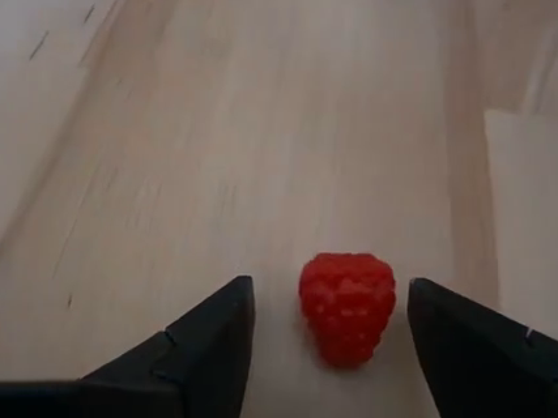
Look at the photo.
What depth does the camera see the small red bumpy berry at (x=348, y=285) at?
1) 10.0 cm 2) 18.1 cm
1
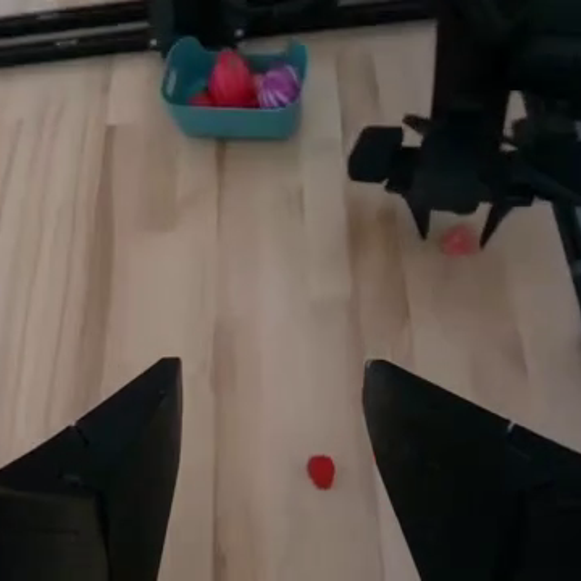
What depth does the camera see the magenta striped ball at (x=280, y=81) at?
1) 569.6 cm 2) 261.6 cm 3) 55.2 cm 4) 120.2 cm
3
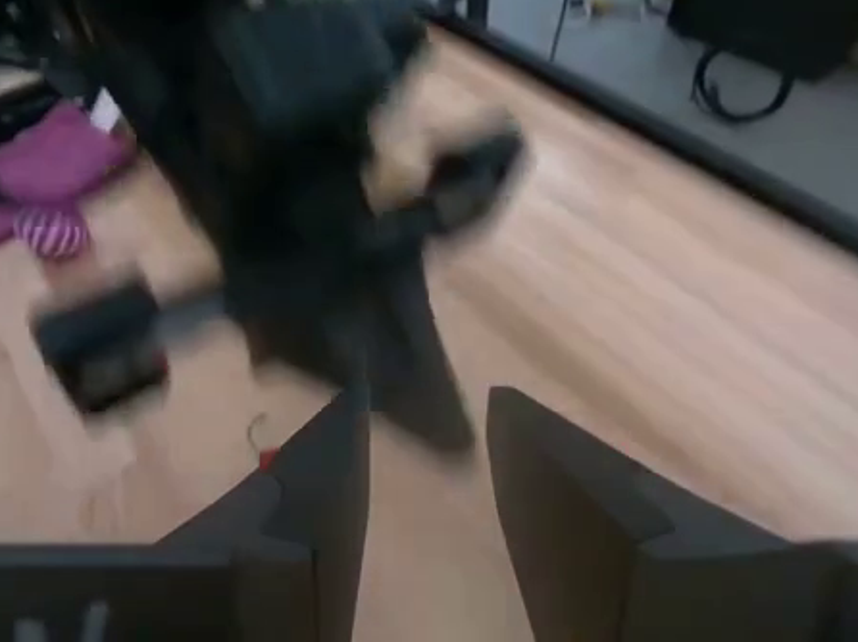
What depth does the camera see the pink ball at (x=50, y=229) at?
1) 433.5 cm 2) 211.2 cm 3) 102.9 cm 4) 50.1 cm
4
